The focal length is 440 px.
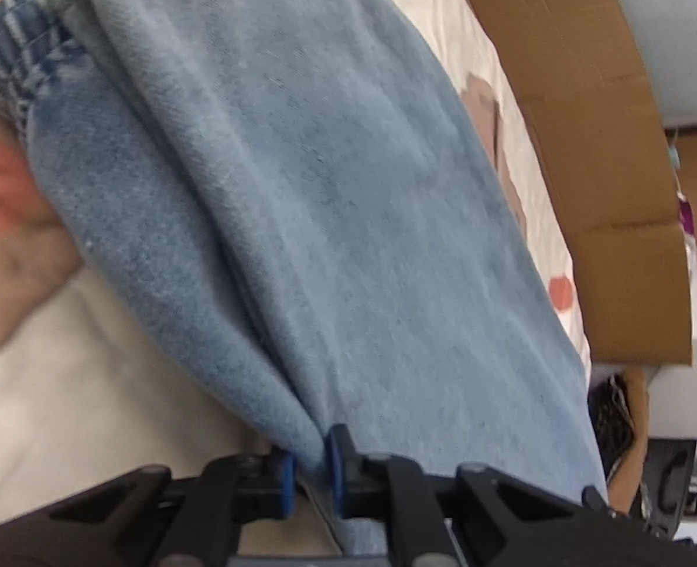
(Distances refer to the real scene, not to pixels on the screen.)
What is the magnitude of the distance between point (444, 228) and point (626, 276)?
53.3 cm

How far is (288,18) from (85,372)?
16.4cm

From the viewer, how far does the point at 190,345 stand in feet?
0.373

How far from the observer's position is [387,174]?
0.655ft

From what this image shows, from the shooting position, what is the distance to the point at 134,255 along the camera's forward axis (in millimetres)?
109

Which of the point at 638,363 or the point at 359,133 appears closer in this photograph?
the point at 359,133

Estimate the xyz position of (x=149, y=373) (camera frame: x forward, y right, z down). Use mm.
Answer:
(133, -67, 29)

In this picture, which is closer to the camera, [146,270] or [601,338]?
[146,270]

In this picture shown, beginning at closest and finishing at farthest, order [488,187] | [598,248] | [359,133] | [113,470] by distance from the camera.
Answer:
[113,470]
[359,133]
[488,187]
[598,248]

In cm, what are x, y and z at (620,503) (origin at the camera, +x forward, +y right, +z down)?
(47.7, 40.2, 29.6)

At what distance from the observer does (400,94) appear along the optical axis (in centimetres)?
22.0

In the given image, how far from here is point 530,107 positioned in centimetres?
58.0

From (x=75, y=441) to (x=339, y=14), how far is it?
0.218 metres

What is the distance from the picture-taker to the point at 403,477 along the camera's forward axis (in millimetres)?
94

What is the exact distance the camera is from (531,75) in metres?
0.557

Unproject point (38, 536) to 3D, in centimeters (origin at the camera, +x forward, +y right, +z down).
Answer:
(5.3, -5.4, 4.3)

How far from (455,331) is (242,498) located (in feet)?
0.506

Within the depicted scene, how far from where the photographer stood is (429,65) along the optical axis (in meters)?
0.235

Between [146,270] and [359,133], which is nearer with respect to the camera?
[146,270]

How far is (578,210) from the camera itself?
60.4 centimetres

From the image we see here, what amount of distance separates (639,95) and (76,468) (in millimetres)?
710

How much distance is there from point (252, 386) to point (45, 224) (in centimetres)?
7.9

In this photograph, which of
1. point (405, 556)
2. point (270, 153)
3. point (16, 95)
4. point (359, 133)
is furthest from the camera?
point (359, 133)
